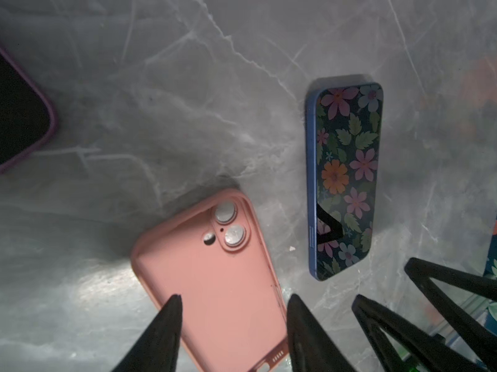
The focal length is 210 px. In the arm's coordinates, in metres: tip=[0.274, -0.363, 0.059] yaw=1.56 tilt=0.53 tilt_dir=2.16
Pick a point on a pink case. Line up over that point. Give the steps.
Pink case: at (0, 169)
Spot straight below the gripper: (203, 260)
Gap right in the image ≈ -0.085 m
Gap up in the image ≈ 0.059 m
Image right, in the arm's axes = (cos(yaw), sin(yaw)) = (cos(1.56), sin(1.56)) = (0.011, 1.000)
Image up, in the arm's axes = (-sin(yaw), cos(yaw)) = (-1.000, 0.011)
Move = gap right × image right + gap up × image up = -0.085 × (0.011, 1.000) + 0.059 × (-1.000, 0.011) = (-0.060, -0.084) m
Target = tip + move = (0.274, -0.363) + (-0.060, -0.084) = (0.214, -0.447) m
Distance to move = √((-0.060)² + (-0.084)²) = 0.103 m
Lined up before the move (within 0.02 m)? 0.103 ≥ 0.02, so no
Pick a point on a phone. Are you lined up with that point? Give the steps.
Phone: at (344, 111)
Spot straight below the gripper: (203, 260)
Gap right in the image ≈ 0.102 m
Gap up in the image ≈ 0.091 m
Image right, in the arm's axes = (cos(yaw), sin(yaw)) = (cos(1.56), sin(1.56)) = (0.011, 1.000)
Image up, in the arm's axes = (-sin(yaw), cos(yaw)) = (-1.000, 0.011)
Move = gap right × image right + gap up × image up = 0.102 × (0.011, 1.000) + 0.091 × (-1.000, 0.011) = (-0.090, 0.103) m
Target = tip + move = (0.274, -0.363) + (-0.090, 0.103) = (0.184, -0.260) m
Distance to move = √((-0.090)² + 0.103²) = 0.137 m
Lined up (within 0.02 m)? 0.137 ≥ 0.02, so no
